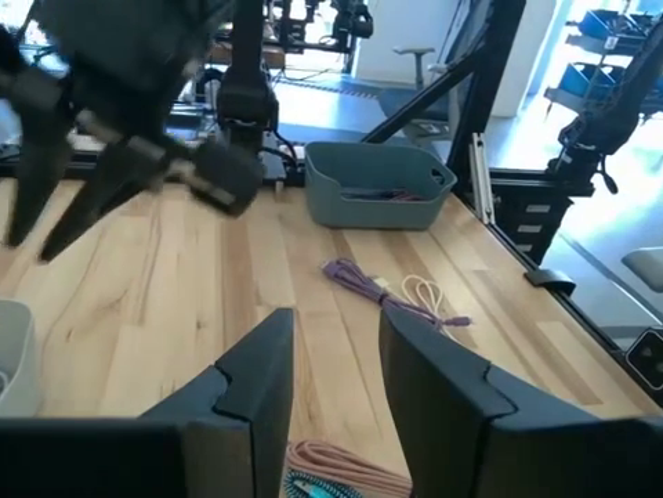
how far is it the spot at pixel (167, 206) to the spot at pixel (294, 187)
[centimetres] 21.0 centimetres
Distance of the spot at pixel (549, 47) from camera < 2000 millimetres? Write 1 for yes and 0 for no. 0
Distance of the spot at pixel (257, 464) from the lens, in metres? 0.062 metres
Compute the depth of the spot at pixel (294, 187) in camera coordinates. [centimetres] 73.5 centimetres
